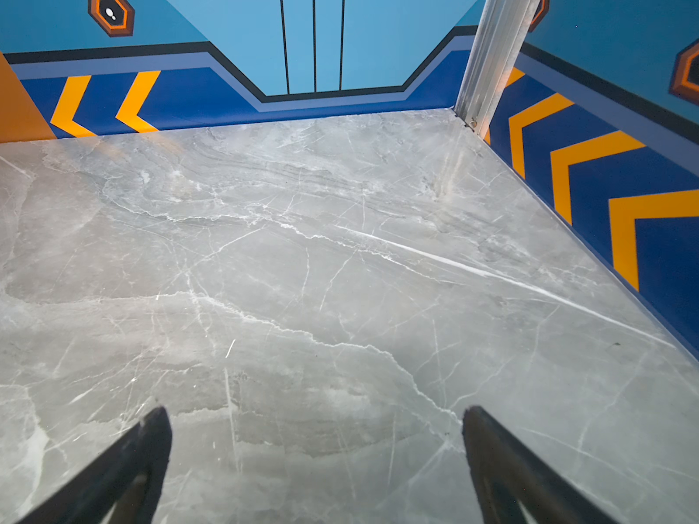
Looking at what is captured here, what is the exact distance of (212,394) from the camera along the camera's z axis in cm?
16.3

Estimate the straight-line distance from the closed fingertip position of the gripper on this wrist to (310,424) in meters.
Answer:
0.074

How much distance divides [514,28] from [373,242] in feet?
1.079

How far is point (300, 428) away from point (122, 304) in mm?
149

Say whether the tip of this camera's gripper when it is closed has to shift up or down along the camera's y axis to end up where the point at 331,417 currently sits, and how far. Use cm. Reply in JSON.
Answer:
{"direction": "down", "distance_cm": 3.2}

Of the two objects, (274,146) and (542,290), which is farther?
(274,146)

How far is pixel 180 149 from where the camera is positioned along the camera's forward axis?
320 millimetres

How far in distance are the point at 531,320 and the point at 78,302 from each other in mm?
315

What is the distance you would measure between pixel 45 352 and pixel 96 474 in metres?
0.172

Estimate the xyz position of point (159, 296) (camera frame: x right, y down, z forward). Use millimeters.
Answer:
(-138, 23, 199)

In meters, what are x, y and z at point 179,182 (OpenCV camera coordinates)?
(-0.175, -0.076, 0.281)

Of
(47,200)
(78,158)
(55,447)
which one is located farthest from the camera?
(78,158)

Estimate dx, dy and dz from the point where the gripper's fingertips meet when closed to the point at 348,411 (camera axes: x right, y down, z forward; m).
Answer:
(0.011, 0.030, 0.071)

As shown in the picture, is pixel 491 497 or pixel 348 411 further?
pixel 348 411

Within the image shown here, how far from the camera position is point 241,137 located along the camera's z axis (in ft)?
1.126

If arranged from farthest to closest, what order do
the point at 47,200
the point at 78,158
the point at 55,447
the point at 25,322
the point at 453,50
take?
the point at 453,50 → the point at 78,158 → the point at 47,200 → the point at 25,322 → the point at 55,447

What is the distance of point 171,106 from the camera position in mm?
365

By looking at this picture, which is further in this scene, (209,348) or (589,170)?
(589,170)

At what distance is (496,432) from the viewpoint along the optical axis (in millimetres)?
84

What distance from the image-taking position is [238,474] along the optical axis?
14.3 centimetres

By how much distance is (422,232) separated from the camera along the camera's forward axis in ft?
0.850

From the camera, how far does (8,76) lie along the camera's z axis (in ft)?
0.977

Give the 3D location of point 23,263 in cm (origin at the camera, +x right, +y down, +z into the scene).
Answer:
(-26.1, 0.1, 20.6)

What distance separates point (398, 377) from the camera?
0.593 feet

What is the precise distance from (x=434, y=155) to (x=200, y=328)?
289mm

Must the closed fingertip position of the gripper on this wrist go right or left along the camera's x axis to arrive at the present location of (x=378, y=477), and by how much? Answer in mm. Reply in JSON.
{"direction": "right", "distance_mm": 26}

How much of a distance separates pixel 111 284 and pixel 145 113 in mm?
278
